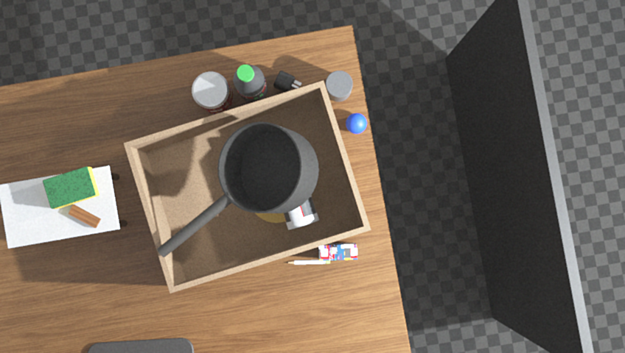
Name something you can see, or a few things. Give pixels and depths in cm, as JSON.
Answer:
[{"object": "box", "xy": [337, 251], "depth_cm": 186.2}, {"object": "block", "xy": [85, 216], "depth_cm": 178.3}]

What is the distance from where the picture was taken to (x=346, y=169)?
5.877 feet

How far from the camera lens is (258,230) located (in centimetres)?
194.9

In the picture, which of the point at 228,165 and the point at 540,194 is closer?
the point at 228,165

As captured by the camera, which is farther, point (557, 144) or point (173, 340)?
point (557, 144)

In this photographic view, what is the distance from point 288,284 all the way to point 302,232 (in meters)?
0.112

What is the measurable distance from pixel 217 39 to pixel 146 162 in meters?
0.979

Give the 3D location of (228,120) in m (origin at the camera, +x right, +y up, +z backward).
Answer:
(-0.166, 0.112, -1.857)

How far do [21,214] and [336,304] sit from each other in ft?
2.146

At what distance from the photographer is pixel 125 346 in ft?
6.346

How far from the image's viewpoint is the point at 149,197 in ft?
5.970

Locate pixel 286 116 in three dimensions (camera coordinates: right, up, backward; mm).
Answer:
(-55, 125, -1958)

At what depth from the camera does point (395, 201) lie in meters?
2.793

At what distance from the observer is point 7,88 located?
77.34 inches

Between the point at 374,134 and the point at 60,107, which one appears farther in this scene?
the point at 374,134

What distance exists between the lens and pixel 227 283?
1948mm

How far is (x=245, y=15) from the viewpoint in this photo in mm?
2815

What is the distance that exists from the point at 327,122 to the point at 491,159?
0.597m
